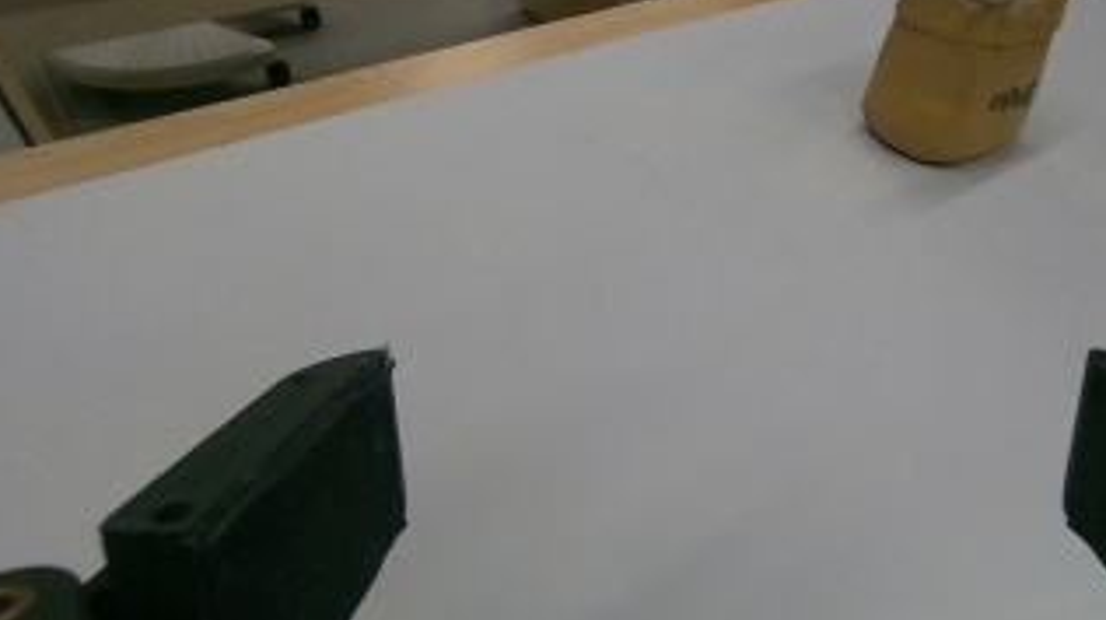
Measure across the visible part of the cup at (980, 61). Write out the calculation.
True size ≈ 7.1 cm
Edge pixels: (891, 30), (1036, 81)
Size in pixels = sqrt((1036 - 891)^2 + (81 - 30)^2) = 154 px
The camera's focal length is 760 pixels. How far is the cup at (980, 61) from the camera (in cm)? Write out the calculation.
Distance from the camera = focal length * true size / size in pixels = 760 * 7.1 / 154 = 35.0 cm
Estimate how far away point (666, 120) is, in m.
0.40
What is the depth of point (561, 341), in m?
0.27
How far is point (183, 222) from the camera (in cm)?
32.2
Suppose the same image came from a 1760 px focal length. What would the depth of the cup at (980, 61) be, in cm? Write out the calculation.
Distance from the camera = focal length * true size / size in pixels = 1760 * 7.1 / 154 = 81.1 cm
